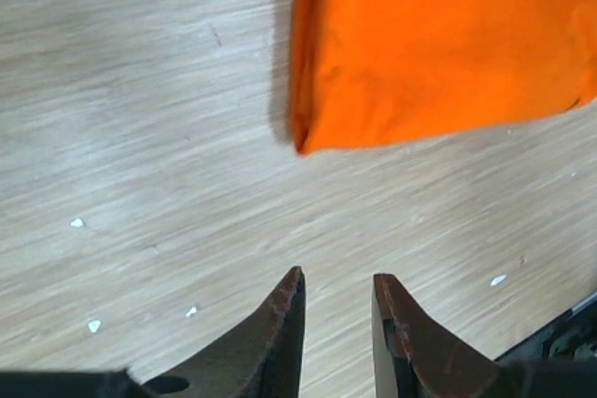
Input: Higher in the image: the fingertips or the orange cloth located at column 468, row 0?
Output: In the image, the orange cloth located at column 468, row 0 appears higher than the fingertips.
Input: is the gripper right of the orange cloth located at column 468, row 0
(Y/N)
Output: N
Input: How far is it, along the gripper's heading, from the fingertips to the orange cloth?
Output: 6.9 in or so.
